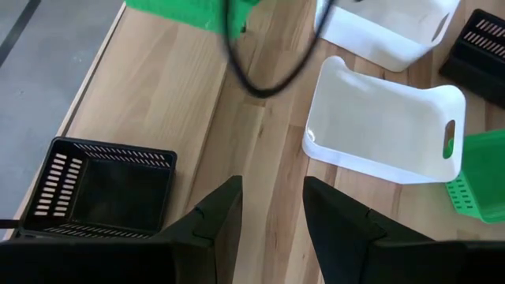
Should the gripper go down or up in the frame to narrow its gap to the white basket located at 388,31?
up

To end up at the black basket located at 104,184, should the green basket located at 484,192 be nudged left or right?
left

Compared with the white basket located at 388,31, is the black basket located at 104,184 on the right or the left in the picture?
left

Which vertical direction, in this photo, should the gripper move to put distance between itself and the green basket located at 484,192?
up

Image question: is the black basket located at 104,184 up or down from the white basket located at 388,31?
down

